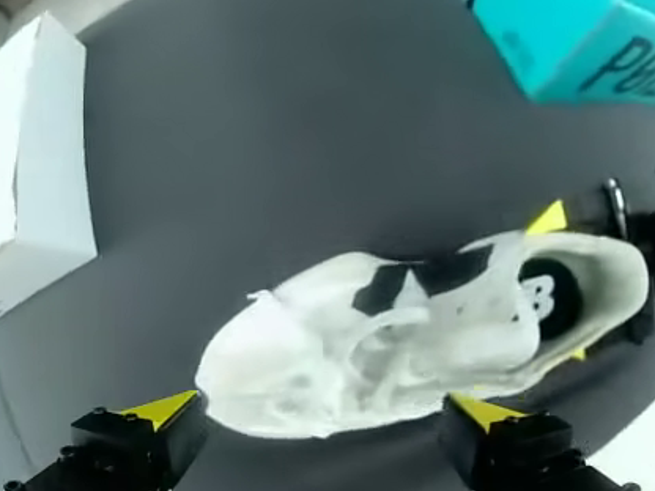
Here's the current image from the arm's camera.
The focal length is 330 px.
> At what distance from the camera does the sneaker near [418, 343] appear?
156 mm
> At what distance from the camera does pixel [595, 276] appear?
165 mm
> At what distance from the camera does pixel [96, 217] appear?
255 mm
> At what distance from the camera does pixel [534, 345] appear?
147 mm
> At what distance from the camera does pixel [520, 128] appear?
257 mm
